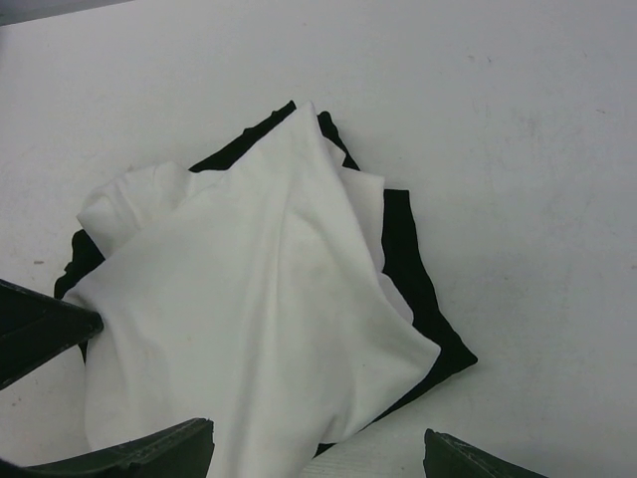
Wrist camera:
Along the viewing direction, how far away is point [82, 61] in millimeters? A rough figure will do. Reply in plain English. Its depth is about 414 millimetres.
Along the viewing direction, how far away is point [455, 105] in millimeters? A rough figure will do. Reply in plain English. Its depth is about 323 millimetres.
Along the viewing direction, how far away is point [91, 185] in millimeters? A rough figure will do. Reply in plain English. Its depth is about 365 millimetres.
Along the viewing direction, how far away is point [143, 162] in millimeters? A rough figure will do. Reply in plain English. Its depth is about 361 millimetres.
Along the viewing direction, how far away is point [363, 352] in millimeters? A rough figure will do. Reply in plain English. Its depth is about 215 millimetres.
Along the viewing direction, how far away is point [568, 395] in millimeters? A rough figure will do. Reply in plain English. Its depth is about 254 millimetres.
